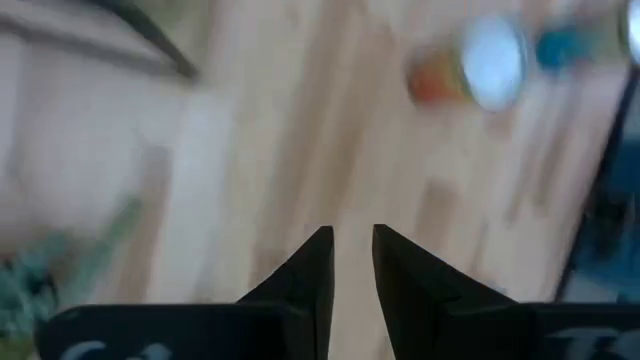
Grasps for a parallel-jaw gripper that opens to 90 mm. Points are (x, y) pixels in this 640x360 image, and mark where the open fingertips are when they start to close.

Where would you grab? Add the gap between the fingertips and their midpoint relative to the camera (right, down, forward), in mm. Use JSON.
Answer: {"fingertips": [[457, 22], [478, 120]], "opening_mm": 89, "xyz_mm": [131, -100, 290]}

